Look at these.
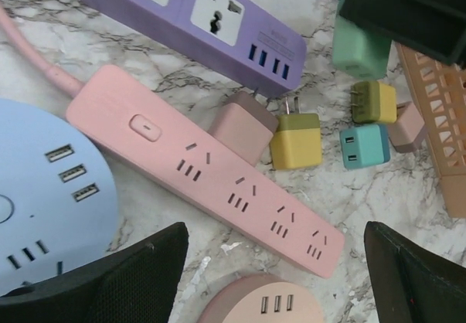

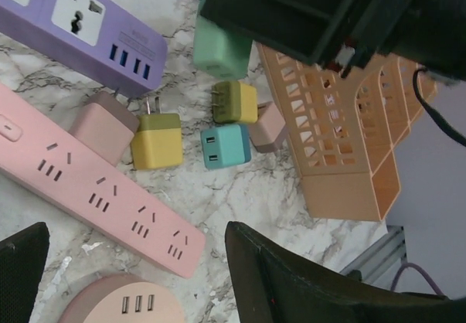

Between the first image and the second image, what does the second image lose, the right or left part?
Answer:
left
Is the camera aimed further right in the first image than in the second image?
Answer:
no
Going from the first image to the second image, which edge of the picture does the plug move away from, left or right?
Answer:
right
